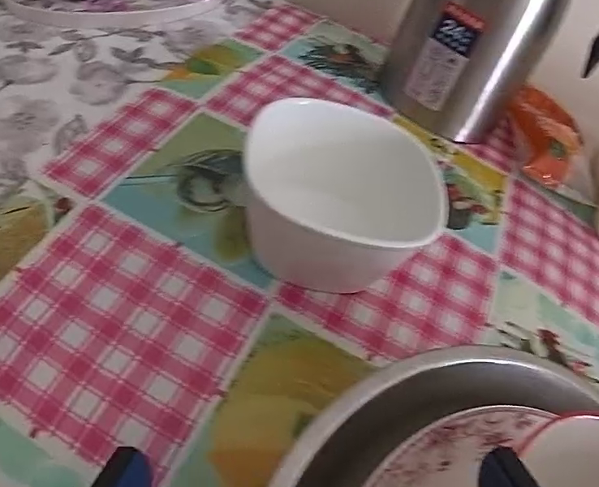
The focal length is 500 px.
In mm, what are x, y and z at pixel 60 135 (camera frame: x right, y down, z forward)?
(-165, -80, 314)

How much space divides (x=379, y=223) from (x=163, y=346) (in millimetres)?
153

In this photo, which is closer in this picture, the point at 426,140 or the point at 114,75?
the point at 114,75

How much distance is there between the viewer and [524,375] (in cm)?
20.8

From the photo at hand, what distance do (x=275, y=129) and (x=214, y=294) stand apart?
0.329 ft

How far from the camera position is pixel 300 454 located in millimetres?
157

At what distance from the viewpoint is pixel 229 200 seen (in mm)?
311

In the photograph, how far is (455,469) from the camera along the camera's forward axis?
0.190 metres

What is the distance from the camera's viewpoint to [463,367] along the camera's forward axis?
0.658 ft

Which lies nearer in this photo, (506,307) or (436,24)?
(506,307)

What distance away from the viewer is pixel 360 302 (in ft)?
0.945

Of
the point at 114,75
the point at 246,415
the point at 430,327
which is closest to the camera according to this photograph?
the point at 246,415

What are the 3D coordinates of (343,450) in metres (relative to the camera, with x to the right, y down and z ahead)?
(0.016, 0.073, 0.166)

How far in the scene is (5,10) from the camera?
419mm

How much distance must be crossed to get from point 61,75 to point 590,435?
424mm

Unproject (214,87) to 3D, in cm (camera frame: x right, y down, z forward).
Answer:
(-6.8, -12.7, 38.5)

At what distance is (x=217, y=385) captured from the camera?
0.230 m

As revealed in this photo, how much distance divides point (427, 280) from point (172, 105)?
8.83 inches

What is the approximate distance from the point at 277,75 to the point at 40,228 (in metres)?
0.249

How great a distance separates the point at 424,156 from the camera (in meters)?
0.290

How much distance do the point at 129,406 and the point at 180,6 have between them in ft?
1.316

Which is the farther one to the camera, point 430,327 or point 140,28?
point 140,28

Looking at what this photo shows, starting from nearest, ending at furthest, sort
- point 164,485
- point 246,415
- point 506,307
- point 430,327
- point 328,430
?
point 328,430 → point 164,485 → point 246,415 → point 430,327 → point 506,307
